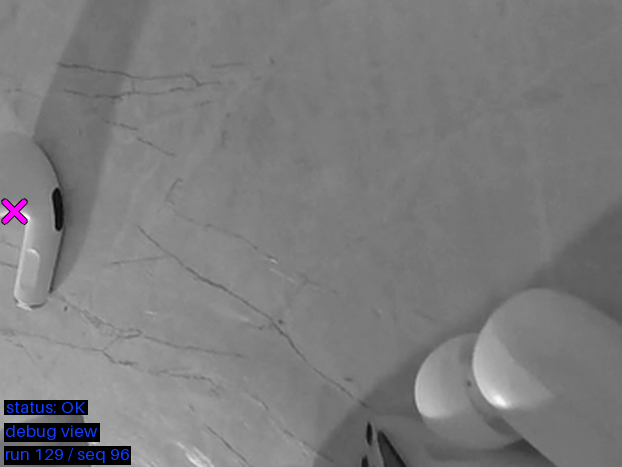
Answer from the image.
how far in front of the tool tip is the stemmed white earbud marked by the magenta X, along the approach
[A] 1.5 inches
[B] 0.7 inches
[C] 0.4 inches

A

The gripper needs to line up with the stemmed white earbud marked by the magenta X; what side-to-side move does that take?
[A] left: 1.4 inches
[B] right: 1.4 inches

A

